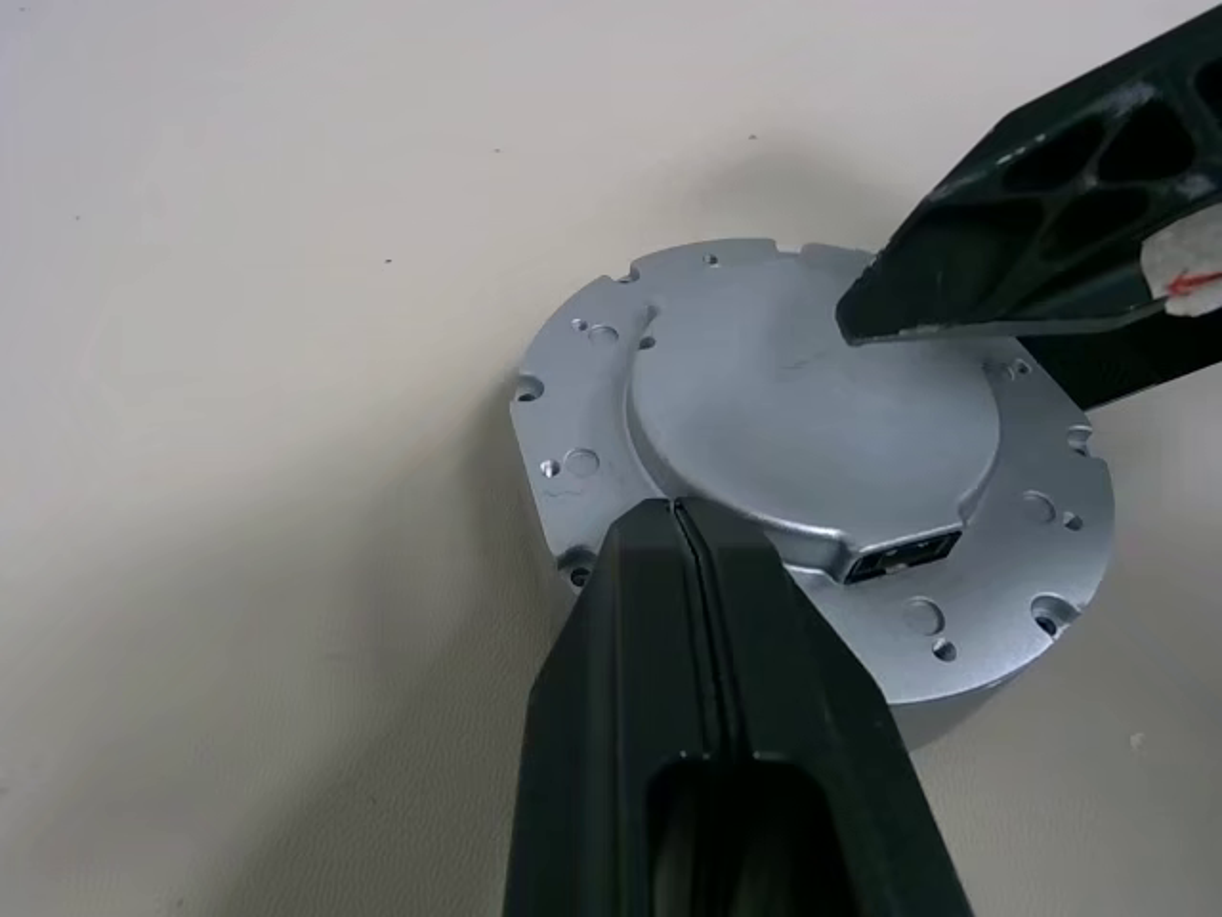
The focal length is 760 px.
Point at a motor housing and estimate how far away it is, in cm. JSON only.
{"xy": [820, 478], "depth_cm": 10.4}
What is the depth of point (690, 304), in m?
0.13
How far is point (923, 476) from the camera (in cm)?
10.5
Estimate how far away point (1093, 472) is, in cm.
11.1
